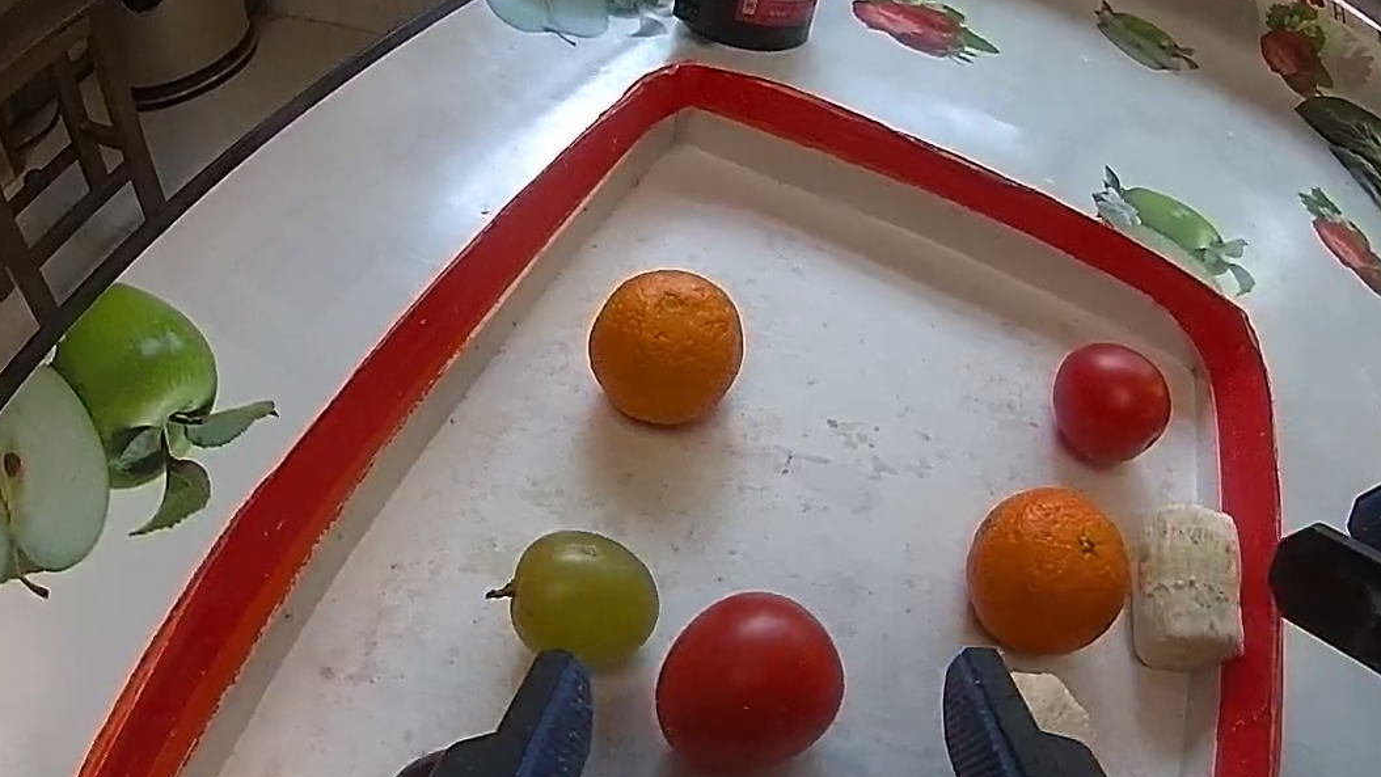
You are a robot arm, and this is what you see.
### How far is the red-rimmed tray from where the picture was taken?
A. 8 cm
B. 21 cm
C. 5 cm
D. 13 cm
B

### Planning a pinch grasp: is the green grape narrower than the 1.1 cm finger gap?
A. No
B. Yes
A

### How far off is the red tomato from whoever took this picture?
A. 26 cm
B. 6 cm
C. 13 cm
C

